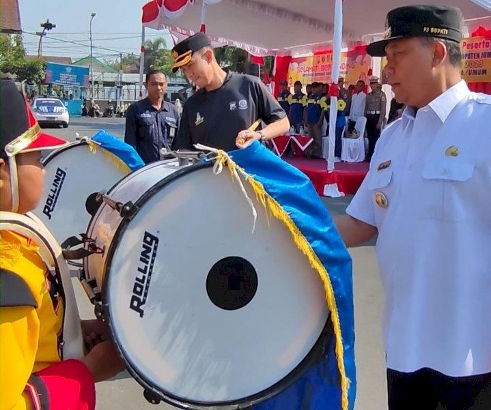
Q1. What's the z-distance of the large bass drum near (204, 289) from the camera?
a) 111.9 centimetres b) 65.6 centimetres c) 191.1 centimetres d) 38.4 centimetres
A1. c

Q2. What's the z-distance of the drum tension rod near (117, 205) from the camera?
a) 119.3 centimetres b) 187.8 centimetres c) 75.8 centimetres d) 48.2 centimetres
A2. b

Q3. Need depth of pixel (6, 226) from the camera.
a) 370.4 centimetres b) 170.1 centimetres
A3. b

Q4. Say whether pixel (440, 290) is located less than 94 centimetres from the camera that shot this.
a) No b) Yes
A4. a

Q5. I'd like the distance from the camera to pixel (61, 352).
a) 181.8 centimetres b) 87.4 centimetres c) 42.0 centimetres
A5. a

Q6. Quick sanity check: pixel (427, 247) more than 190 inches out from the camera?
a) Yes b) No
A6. b

